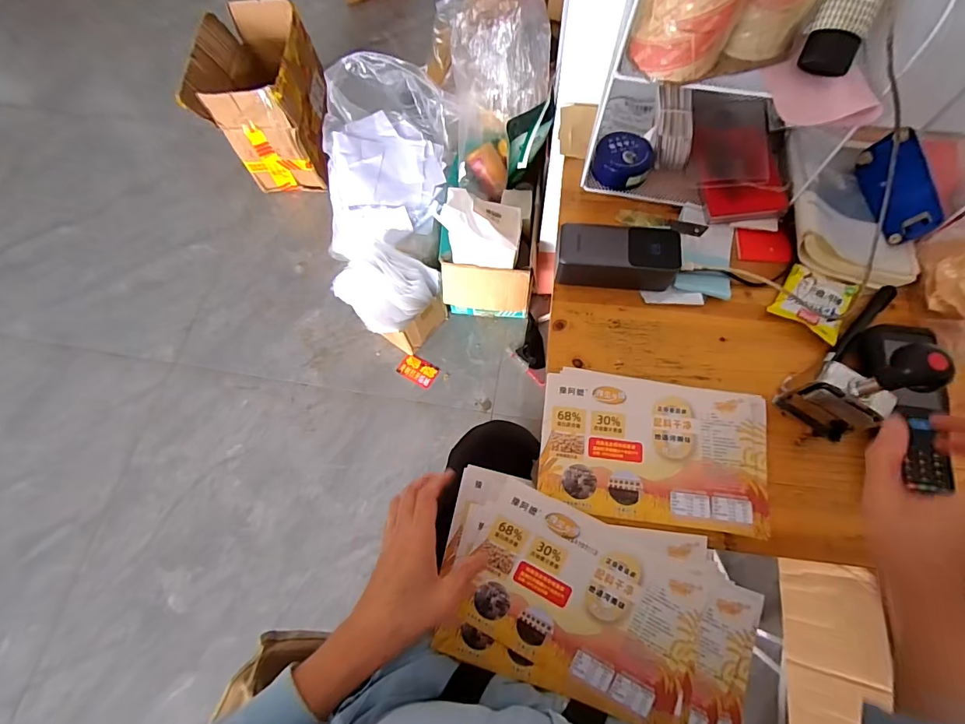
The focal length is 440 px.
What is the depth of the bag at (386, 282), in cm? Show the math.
Edges: (370, 331), (433, 268)
Physical size ≈ 18.8 cm
Apparent size = √((433 − 370)² + (331 − 268)²) = 89 px
Depth = focal length × physical size ÷ apparent size = 440 × 18.8 ÷ 89 = 92.9 cm
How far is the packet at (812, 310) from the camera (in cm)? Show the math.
Edges: (769, 305), (836, 340)
Physical size ≈ 8.4 cm
Apparent size = √((836 − 769)² + (340 − 305)²) = 76 px
Depth = focal length × physical size ÷ apparent size = 440 × 8.4 ÷ 76 = 48.6 cm
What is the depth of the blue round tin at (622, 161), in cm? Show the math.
Edges: (590, 161), (655, 161)
Physical size ≈ 8.1 cm
Apparent size = 655 − 590 = 65 px
Depth = focal length × physical size ÷ apparent size = 440 × 8.1 ÷ 65 = 54.8 cm
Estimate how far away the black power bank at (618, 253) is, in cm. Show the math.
Edges: (557, 252), (682, 261)
Physical size ≈ 14.1 cm
Apparent size = √((682 − 557)² + (261 − 252)²) = 125 px
Depth = focal length × physical size ÷ apparent size = 440 × 14.1 ÷ 125 = 49.6 cm
